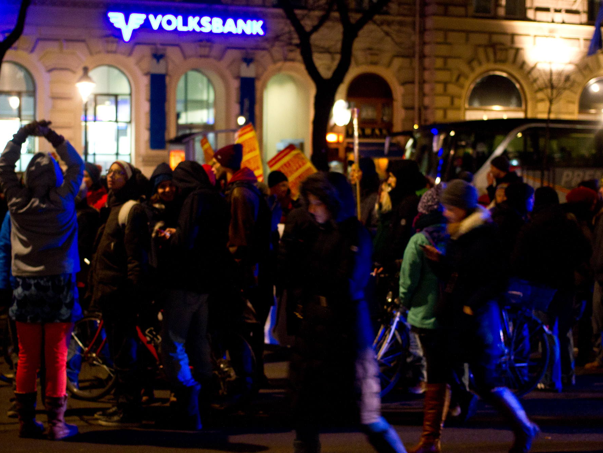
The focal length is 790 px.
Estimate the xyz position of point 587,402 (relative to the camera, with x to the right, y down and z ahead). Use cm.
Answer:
(250, 154, 700)

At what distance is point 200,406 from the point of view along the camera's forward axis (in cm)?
605

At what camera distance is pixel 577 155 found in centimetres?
2210

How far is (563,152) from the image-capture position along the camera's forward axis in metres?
22.0

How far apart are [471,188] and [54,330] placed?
3.05 metres

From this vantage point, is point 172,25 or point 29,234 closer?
point 29,234

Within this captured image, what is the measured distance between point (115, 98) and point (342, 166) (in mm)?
7806

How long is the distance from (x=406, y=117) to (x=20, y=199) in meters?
23.7

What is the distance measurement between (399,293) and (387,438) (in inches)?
100

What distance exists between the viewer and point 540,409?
6.76m

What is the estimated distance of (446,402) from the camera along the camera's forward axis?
544cm

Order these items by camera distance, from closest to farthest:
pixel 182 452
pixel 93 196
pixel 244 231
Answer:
pixel 182 452
pixel 244 231
pixel 93 196

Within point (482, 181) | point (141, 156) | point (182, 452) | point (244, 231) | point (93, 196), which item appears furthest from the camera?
point (141, 156)

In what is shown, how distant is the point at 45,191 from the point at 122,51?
2109 centimetres

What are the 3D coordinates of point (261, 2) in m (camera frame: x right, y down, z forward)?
(-1.34, -7.53, 26.73)

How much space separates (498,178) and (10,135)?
1968 cm

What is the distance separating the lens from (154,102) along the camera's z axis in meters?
25.9

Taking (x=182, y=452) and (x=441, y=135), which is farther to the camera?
(x=441, y=135)

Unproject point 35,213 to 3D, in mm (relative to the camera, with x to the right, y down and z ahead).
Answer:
(-1852, -92, 5508)

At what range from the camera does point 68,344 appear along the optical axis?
5.76 m

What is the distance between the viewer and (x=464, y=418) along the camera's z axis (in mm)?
6254

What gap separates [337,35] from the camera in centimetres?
2707

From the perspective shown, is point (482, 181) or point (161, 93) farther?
point (161, 93)
